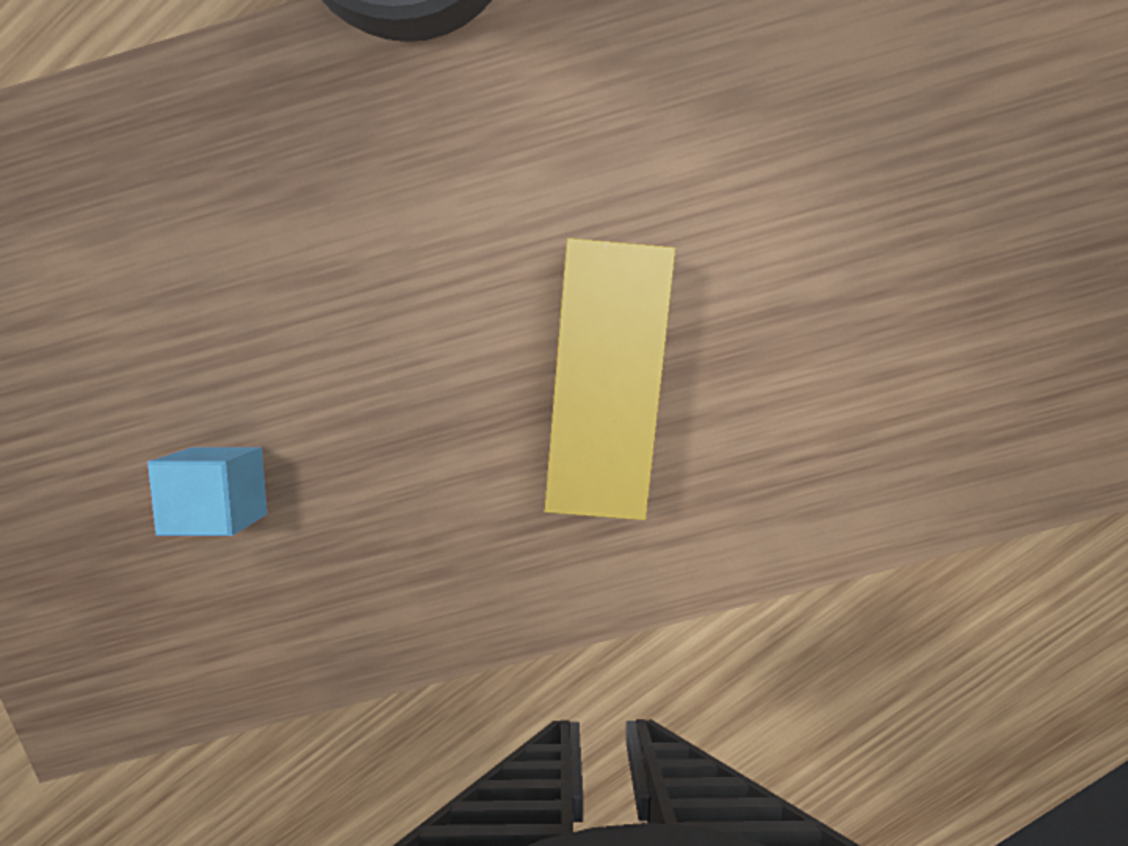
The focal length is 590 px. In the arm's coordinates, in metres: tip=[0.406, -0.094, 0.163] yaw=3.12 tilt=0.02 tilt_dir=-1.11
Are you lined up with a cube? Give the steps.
Cube: pixel (207, 491)
Spot straight below the gripper: (583, 537)
Error right in the picture ≈ -0.148 m
Error up in the picture ≈ 0.031 m
Picture right, in the arm's axes = (cos(yaw), sin(yaw)) = (cos(3.12), sin(3.12)) = (-1.000, 0.022)
Picture up, in the arm's axes = (-sin(yaw), cos(yaw)) = (-0.022, -1.000)
Move = error right * picture right + error up * picture up = -0.148 * (-1.000, 0.022) + 0.031 * (-0.022, -1.000) = (0.147, -0.034) m
Target = tip + move = (0.406, -0.094) + (0.147, -0.034) = (0.553, -0.128) m
Distance to move = sqrt(0.147^2 + (-0.034)^2) = 0.151 m
Lined up (within 0.02 m)? 0.151 >= 0.02, so no
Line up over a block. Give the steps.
Block: pixel (608, 378)
Spot straight below the gripper: (583, 537)
Error right in the picture ≈ 0.007 m
Error up in the picture ≈ 0.074 m
Picture right, in the arm's axes = (cos(yaw), sin(yaw)) = (cos(3.12), sin(3.12)) = (-1.000, 0.022)
Picture up, in the arm's axes = (-sin(yaw), cos(yaw)) = (-0.022, -1.000)
Move = error right * picture right + error up * picture up = 0.007 * (-1.000, 0.022) + 0.074 * (-0.022, -1.000) = (-0.009, -0.074) m
Target = tip + move = (0.406, -0.094) + (-0.009, -0.074) = (0.397, -0.168) m
Distance to move = sqrt((-0.009)^2 + (-0.074)^2) = 0.075 m
Lined up to begin with (within 0.02 m)? 0.075 >= 0.02, so no
